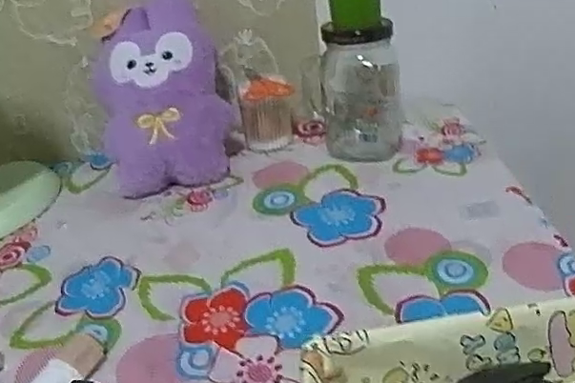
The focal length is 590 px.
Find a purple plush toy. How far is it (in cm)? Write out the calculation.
Position in the image: (153, 80)
Edge pixels: (106, 110), (215, 76)
Apparent size = sqrt((215 - 106)**2 + (110 - 76)**2) = 114 px
Physical size ~ 12.1 cm
Depth = focal length * physical size / apparent size = 590 * 12.1 / 114 = 62.6 cm
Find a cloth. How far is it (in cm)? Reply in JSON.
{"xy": [205, 291], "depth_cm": 45.4}
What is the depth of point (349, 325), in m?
0.41
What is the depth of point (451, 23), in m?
0.69
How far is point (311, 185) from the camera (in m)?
0.58
